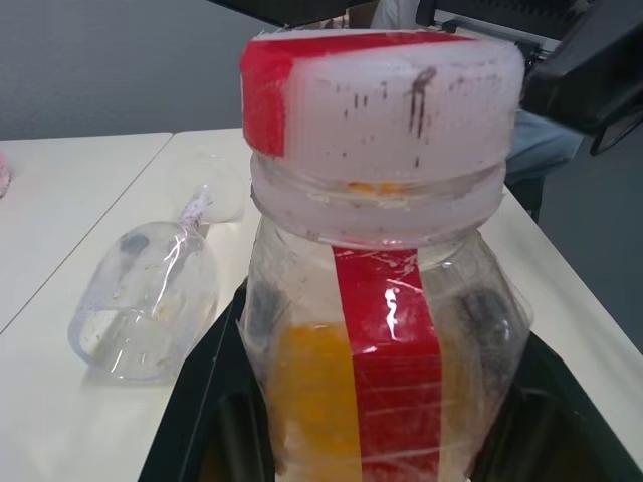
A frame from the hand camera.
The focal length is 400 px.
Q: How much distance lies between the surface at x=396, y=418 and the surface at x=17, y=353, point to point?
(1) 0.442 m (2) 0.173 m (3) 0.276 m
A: (3)
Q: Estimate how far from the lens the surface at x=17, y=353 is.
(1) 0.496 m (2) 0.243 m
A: (2)
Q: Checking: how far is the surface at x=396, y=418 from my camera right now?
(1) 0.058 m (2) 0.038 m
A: (1)
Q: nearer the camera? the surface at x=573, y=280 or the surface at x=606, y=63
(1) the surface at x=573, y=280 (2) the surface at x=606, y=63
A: (2)
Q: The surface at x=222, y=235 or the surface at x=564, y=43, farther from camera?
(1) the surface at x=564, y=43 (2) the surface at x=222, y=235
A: (2)
